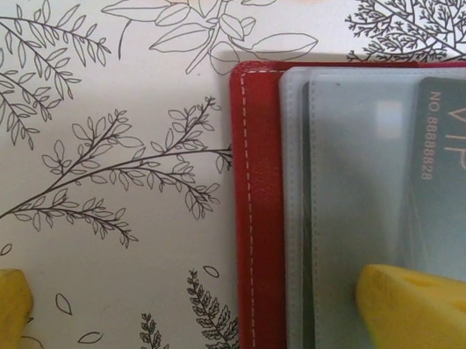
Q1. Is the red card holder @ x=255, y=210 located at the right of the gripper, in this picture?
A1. yes

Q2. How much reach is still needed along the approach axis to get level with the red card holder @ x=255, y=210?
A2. approx. 12 mm

